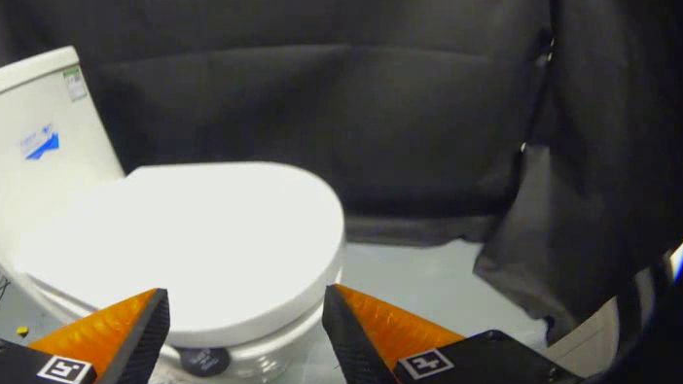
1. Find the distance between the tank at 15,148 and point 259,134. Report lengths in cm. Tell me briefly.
Point 259,134 lies at a distance from the tank at 15,148 of about 53.2 cm.
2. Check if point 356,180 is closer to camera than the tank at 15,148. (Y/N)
N
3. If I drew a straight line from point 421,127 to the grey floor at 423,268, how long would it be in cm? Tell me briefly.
The actual distance between point 421,127 and the grey floor at 423,268 is close to 36.4 cm.
